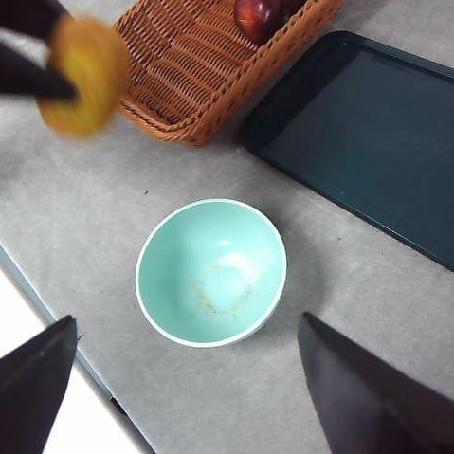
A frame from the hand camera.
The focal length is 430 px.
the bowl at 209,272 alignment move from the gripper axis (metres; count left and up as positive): [-0.020, -0.104]
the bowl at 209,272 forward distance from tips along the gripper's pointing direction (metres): 0.235
